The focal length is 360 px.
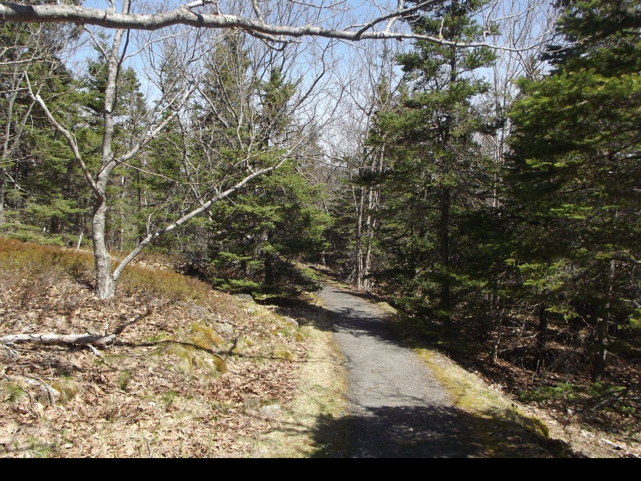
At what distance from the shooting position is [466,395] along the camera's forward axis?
775cm

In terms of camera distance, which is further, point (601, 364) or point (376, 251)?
point (376, 251)

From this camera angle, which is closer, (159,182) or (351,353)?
(351,353)

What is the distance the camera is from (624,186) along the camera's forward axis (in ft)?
14.7

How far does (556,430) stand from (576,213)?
194 inches

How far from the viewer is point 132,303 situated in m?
8.39

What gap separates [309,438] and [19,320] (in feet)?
16.7

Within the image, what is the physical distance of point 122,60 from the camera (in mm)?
6740

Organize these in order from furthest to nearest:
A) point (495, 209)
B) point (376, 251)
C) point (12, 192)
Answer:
point (376, 251) → point (12, 192) → point (495, 209)

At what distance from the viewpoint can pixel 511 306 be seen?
9.41 meters

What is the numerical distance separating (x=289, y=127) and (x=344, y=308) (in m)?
8.43

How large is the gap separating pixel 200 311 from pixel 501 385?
8.56 meters

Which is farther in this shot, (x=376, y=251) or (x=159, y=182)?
(x=376, y=251)

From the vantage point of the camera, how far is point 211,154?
14.8 metres

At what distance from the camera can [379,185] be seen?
43.7ft

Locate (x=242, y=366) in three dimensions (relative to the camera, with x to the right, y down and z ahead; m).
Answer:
(-1.76, 2.85, 8.17)

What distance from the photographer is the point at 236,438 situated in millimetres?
5413

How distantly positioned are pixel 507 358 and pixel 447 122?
867 centimetres

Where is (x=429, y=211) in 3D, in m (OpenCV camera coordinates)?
(3.88, -1.05, 12.67)

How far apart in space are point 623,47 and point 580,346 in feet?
20.1

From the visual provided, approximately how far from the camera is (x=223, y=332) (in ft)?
29.8

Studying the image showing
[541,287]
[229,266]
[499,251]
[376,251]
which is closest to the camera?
[541,287]

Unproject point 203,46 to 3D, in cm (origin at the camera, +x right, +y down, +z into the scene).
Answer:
(-270, -448, 832)
